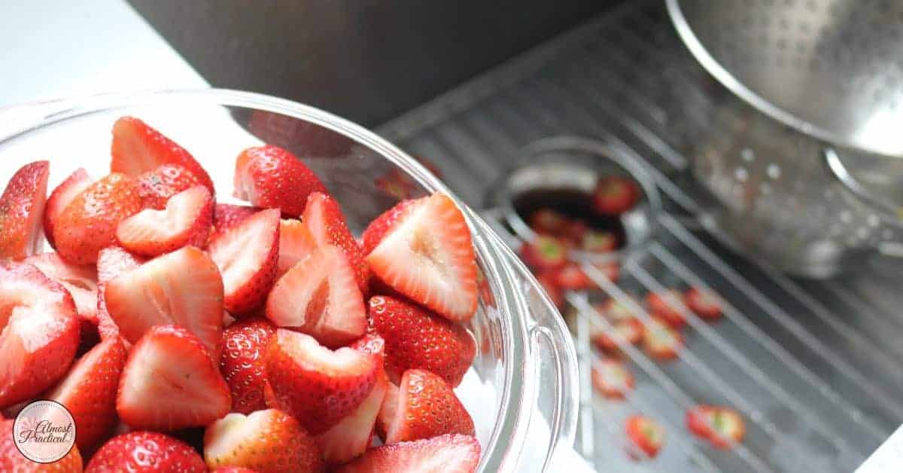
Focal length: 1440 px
Along the camera's viewing axis, the red strawberry located at (430,257) is 377 mm out.
From the viewpoint of this photo, the point at (19,193) is 377 mm away.
From the camera, the point at (55,47) is more distant than the point at (27,405) by 140 mm.
The point at (87,154) lies at roughly 395 mm from the camera.
The estimated distance from the red strawberry located at (430,257) to the point at (27,405) is 108 mm.
distance from the point at (19,193) to the point at (55,47) is roughly 110 mm
